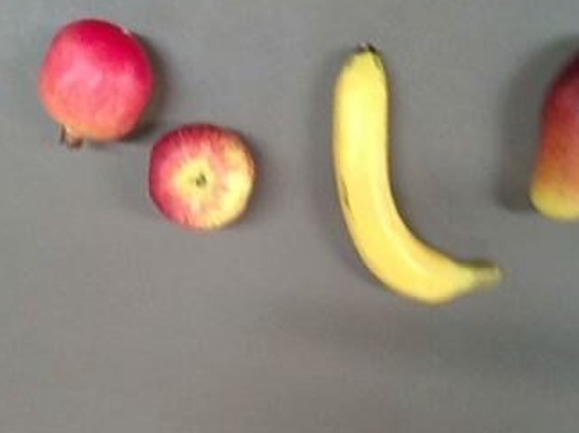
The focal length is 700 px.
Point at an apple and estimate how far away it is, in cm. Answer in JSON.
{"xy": [200, 160], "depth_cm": 46.1}
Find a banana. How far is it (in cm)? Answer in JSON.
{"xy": [409, 266], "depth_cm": 48.8}
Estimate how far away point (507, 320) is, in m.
0.524
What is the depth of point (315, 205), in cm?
52.1
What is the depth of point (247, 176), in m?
0.465
